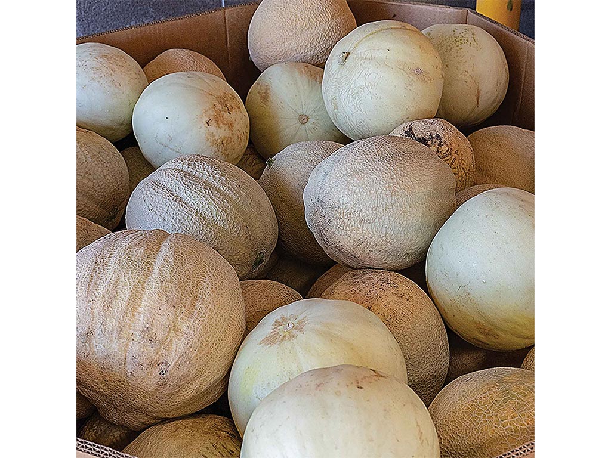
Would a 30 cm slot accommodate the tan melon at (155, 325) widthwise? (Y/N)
Y
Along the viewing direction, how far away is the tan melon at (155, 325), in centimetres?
93 cm
